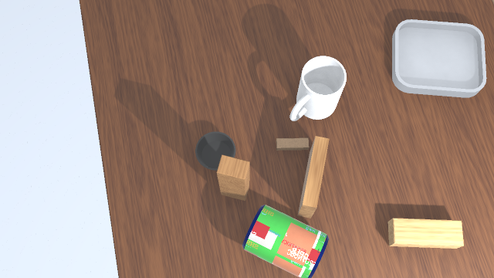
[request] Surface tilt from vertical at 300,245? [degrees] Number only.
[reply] 88
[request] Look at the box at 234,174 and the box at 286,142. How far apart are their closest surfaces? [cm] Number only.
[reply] 7.3
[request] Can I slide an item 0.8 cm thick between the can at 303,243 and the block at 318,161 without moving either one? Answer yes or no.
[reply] yes
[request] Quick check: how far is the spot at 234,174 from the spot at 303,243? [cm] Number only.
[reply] 14.3
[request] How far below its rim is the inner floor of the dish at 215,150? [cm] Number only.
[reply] 2.3
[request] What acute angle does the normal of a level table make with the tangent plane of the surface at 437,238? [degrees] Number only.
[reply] 90
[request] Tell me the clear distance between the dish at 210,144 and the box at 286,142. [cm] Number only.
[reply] 6.7
